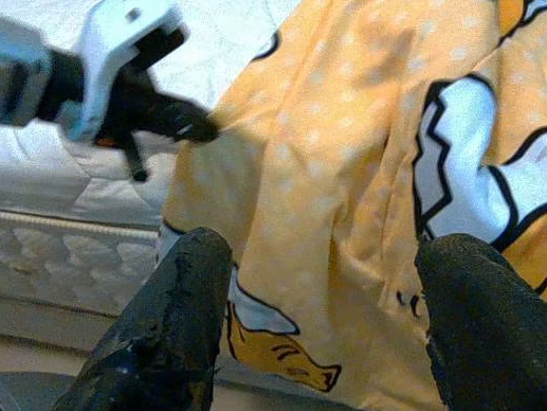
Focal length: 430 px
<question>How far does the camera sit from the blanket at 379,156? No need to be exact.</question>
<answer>around 31 cm</answer>
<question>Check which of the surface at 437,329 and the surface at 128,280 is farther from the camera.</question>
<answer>the surface at 128,280</answer>
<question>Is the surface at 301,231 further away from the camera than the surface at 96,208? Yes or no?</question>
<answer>no</answer>
